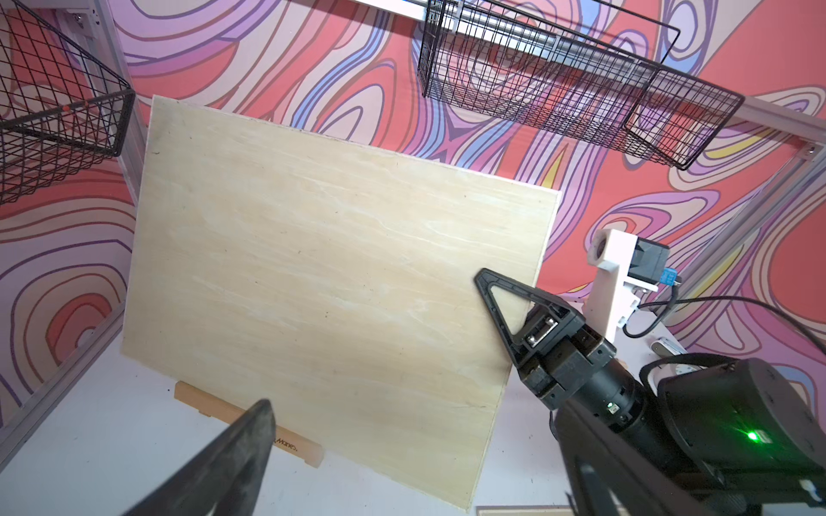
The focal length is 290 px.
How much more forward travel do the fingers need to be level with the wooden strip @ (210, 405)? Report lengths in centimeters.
16.4 centimeters

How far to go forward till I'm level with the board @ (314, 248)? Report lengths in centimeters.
19.6 centimeters

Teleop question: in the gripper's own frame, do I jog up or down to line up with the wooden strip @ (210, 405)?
Down

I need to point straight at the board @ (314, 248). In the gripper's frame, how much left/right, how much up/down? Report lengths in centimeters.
Left by 10.0 centimeters and down by 3.6 centimeters

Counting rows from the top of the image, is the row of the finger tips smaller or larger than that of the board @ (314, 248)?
Larger

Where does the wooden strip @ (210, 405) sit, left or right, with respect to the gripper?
Left

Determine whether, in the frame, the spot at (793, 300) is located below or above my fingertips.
Above

